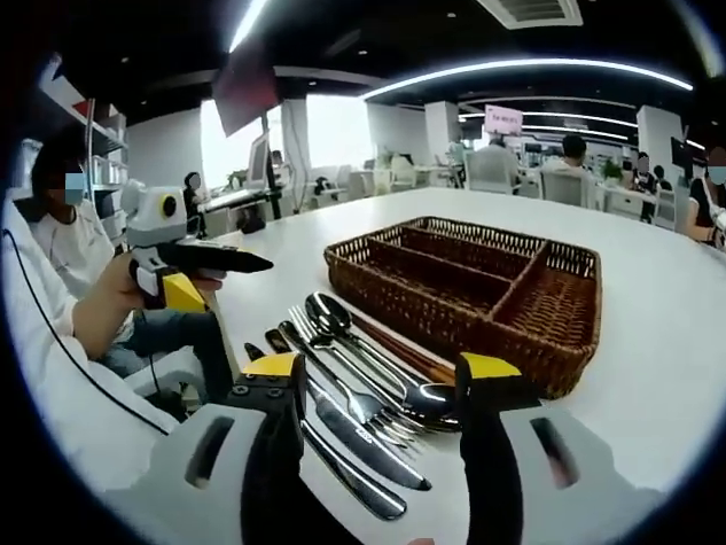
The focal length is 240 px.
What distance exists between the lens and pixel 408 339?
0.782 ft

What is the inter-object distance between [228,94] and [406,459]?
4.314 ft

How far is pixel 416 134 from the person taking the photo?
219.34 inches

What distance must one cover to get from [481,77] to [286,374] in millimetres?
5525

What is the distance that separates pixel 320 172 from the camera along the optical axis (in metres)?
4.688

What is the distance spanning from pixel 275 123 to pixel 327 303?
16.121 feet

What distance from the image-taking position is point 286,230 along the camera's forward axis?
2.298 feet

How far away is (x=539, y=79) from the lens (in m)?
2.493

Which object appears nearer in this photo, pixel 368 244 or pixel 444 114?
pixel 368 244

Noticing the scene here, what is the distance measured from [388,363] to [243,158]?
4.494 metres

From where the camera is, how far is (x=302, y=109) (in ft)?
13.214

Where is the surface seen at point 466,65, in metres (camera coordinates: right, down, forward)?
(1.817, -3.678, 2.868)

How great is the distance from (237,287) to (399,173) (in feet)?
12.109

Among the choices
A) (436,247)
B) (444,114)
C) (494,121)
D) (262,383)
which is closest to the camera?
(262,383)

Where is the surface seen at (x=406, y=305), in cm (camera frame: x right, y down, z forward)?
(4.3, 3.3, 23.7)

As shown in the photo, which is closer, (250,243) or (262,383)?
(262,383)

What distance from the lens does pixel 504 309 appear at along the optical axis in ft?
0.646

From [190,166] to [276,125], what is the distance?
1.854 m

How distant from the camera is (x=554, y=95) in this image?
8.544 feet

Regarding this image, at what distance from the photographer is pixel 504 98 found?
11.701ft

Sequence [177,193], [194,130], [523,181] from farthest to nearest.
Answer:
[194,130] → [523,181] → [177,193]

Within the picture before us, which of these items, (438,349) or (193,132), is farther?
(193,132)

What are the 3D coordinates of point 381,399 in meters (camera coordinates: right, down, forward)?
(0.013, 0.102, 0.175)
